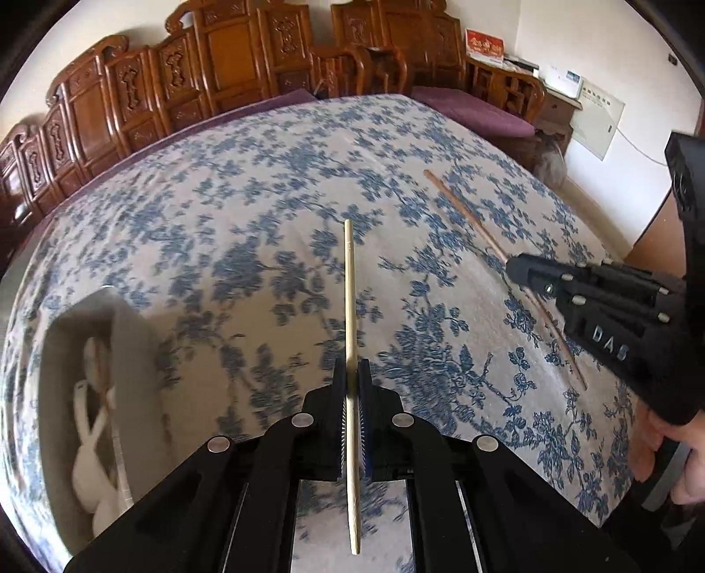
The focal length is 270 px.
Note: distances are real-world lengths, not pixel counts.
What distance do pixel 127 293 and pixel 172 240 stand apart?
78 mm

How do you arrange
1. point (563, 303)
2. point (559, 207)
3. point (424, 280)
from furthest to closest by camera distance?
1. point (559, 207)
2. point (424, 280)
3. point (563, 303)

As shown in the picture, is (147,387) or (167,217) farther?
(167,217)

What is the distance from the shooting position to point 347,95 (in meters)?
0.663

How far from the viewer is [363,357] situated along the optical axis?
6.96 inches

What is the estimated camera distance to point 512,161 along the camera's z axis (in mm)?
345

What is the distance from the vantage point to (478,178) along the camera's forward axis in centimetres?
30.2

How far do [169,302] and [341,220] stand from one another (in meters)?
0.178

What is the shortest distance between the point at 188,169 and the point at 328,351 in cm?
37.8

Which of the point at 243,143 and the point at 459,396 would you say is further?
the point at 243,143

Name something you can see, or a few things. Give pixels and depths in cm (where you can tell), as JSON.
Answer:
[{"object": "grey utensil holder", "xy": [137, 335], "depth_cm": 15.2}, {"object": "pale chopstick", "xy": [350, 309]}]

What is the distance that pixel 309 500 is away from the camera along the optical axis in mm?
126

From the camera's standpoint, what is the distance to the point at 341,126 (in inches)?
15.35

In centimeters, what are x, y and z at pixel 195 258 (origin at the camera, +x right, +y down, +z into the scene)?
(-15.1, -4.1, 22.9)

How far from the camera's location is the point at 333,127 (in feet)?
1.273

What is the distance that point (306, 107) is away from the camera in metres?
0.467

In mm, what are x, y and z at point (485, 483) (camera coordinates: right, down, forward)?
(34, 47, 52)

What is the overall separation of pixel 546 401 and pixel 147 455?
27.0cm
